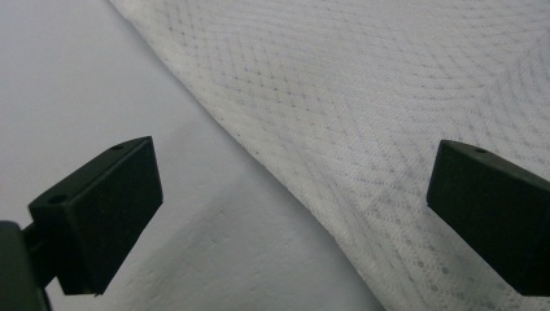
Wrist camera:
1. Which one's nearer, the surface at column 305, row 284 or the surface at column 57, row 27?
the surface at column 305, row 284
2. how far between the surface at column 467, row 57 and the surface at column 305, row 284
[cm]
~12.9 cm
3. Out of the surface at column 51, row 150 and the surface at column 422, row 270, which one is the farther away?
the surface at column 51, row 150
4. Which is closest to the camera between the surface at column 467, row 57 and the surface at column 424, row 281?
the surface at column 424, row 281
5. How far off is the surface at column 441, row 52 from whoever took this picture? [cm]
~13.8 cm
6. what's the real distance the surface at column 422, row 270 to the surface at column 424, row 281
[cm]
~0.3 cm
